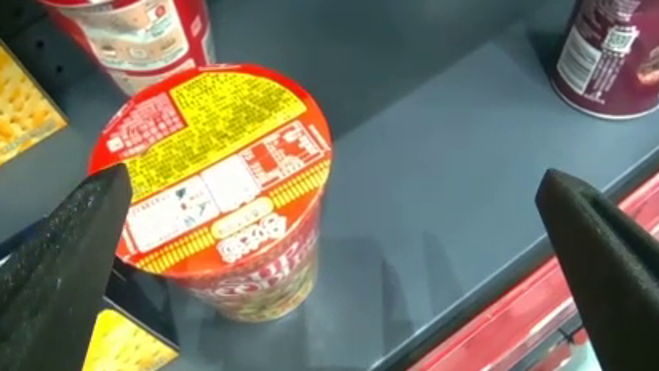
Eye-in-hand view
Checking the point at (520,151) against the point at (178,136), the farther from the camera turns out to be the point at (520,151).
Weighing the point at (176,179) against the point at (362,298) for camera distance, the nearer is the point at (176,179).
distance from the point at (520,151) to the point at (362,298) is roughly 13.2 centimeters
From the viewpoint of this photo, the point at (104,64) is 31.4 centimeters away.
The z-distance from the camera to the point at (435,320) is 27.0 centimeters.
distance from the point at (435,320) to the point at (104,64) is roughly 24.4 centimeters
